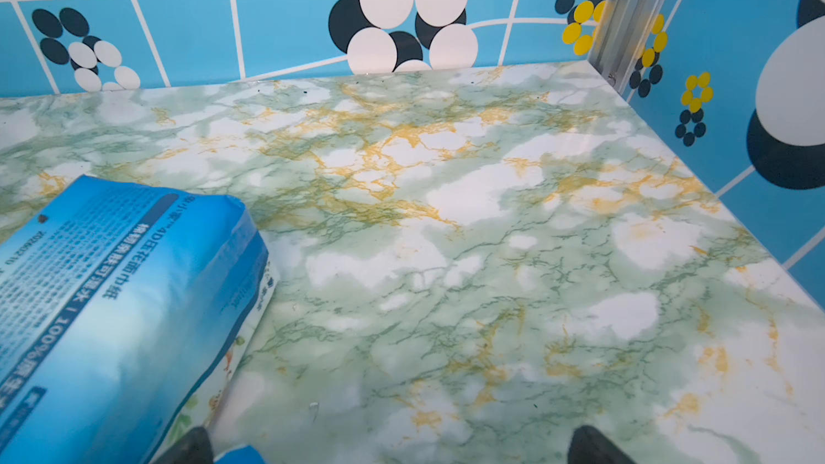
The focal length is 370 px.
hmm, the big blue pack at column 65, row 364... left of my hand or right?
Left, judging by the image.

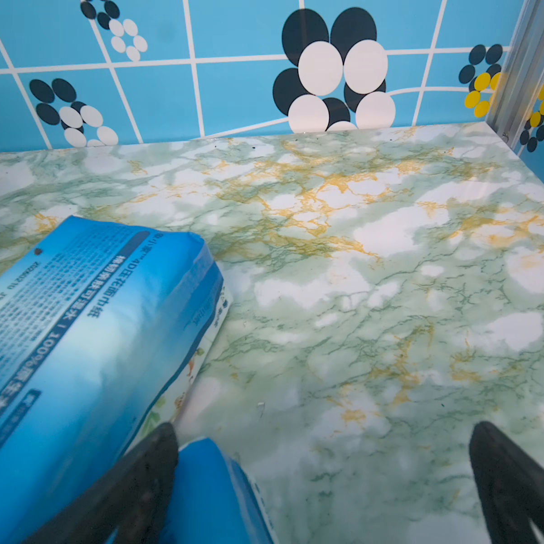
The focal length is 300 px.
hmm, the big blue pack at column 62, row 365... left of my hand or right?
Left, judging by the image.

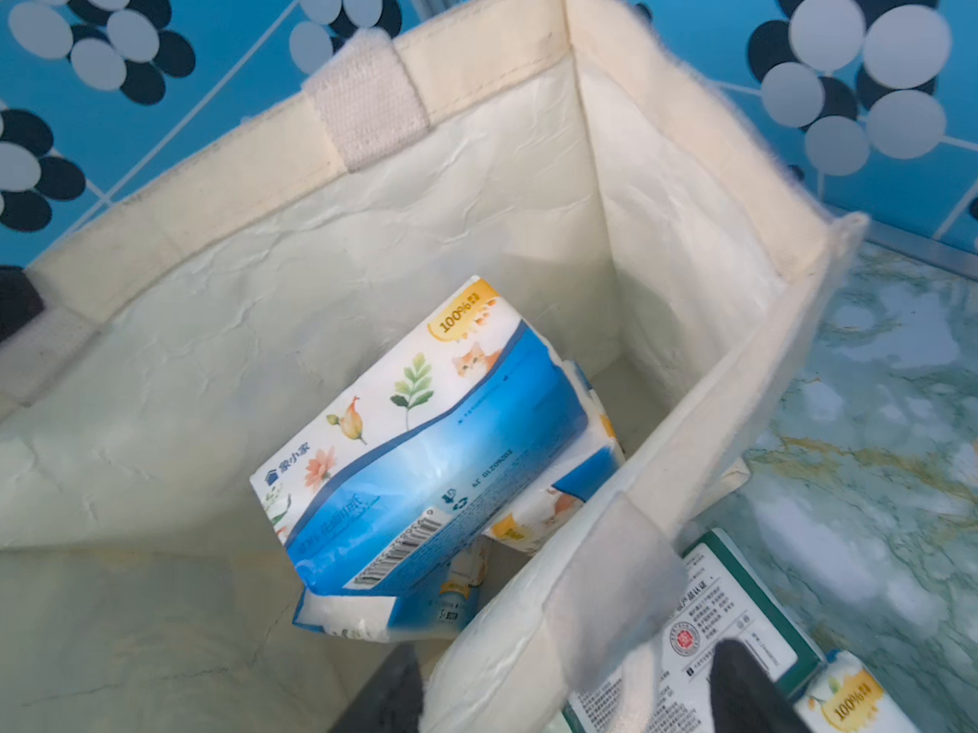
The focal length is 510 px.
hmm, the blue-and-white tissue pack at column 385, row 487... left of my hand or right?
Left, judging by the image.

